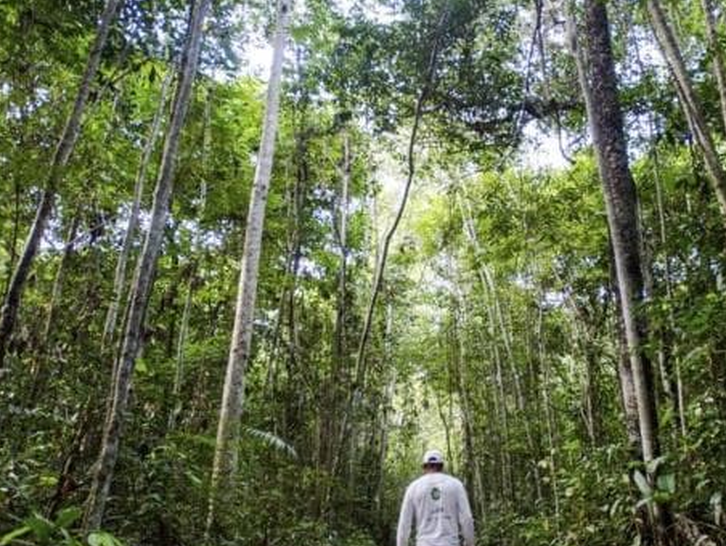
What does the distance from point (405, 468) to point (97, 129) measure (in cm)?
2239

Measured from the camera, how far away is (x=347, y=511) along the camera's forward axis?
48.7 ft

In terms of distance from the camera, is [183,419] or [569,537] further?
[183,419]

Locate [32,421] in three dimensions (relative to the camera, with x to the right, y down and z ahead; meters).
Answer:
(-2.69, 1.20, 5.78)

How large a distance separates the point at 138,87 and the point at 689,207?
8358mm

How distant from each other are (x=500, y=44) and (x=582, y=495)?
217 inches

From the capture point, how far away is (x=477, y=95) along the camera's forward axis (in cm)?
849

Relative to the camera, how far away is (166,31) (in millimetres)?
6376

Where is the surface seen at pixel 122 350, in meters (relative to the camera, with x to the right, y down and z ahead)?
(-1.76, 0.56, 5.09)

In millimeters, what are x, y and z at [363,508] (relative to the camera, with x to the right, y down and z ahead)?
(87, 6358, 18311)

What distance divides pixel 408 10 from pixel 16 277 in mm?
5937

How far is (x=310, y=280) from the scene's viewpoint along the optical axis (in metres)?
13.4

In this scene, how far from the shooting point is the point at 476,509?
21898 millimetres

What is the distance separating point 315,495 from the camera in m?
9.33

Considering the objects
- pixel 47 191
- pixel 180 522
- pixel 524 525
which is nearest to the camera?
pixel 47 191

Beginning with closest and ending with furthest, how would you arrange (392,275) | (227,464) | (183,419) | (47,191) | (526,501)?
(47,191), (227,464), (183,419), (526,501), (392,275)

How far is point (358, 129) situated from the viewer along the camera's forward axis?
12.1m

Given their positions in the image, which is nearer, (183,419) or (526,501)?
(183,419)

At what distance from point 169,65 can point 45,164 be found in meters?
2.88

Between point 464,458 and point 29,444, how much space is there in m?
19.0

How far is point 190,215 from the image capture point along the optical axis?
11144mm

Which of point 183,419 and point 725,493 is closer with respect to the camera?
point 725,493

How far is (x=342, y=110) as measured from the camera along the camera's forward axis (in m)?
10.00
